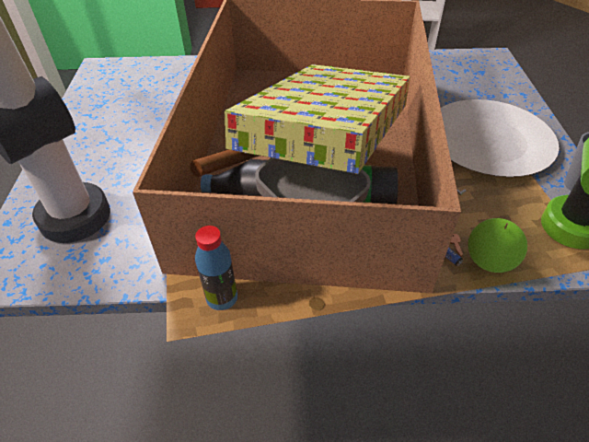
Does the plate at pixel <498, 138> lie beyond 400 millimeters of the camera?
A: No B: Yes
B
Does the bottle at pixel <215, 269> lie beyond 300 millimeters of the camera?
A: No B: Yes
B
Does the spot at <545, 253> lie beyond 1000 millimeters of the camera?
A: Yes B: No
B
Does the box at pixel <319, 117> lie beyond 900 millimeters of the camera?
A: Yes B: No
B
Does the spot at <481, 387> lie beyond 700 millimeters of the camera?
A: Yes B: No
A
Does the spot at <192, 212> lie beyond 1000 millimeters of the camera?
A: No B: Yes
A
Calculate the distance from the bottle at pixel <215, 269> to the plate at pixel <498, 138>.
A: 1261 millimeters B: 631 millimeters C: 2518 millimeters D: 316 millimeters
B
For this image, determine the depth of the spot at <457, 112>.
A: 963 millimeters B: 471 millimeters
A
